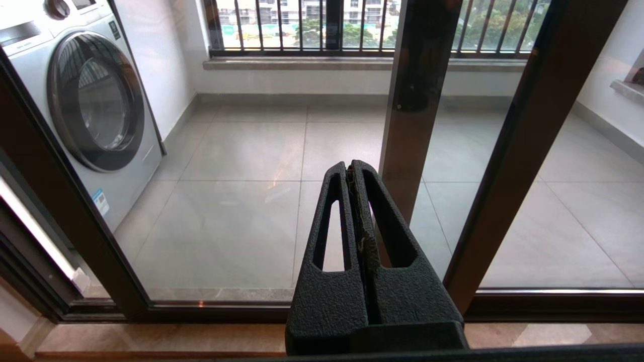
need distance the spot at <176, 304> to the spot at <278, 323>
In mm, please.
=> It's about 330 mm.
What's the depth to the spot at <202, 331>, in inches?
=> I'd say 39.7 in.
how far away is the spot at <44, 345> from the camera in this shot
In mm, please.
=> Depth: 963 mm.
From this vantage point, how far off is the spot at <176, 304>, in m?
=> It's roughly 1.026 m from the lens.
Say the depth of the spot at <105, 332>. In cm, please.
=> Roughly 99.2 cm.
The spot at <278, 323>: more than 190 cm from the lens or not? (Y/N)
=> N
